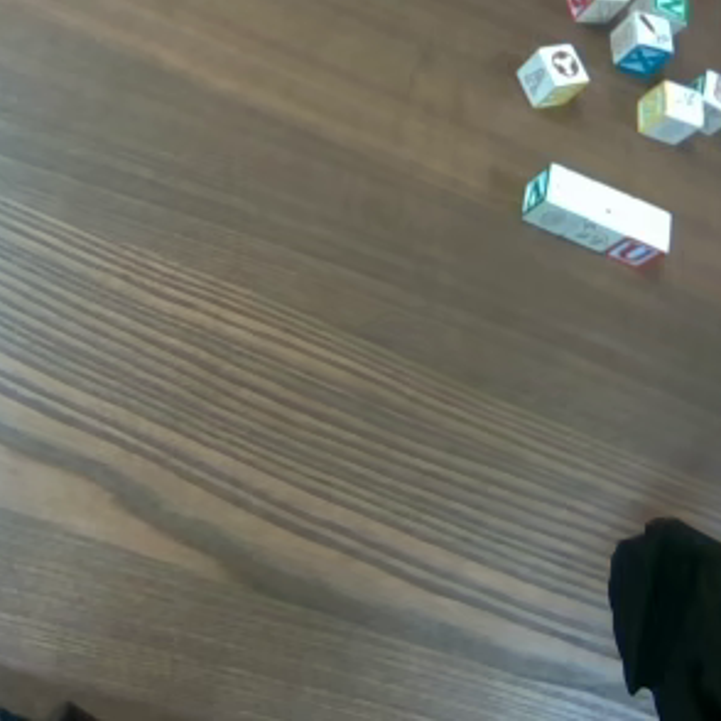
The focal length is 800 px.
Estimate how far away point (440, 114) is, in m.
0.529
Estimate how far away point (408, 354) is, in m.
0.461
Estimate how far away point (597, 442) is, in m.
0.473
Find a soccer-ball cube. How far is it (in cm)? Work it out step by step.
Pixel: (555, 79)
Edges: (539, 49), (566, 102)
Apparent span = √((566 − 539)² + (102 − 49)²) = 59 px
Real span ≈ 4.0 cm
Depth = focal length × real span ÷ apparent span = 800 × 4.0 ÷ 59 = 54.2 cm
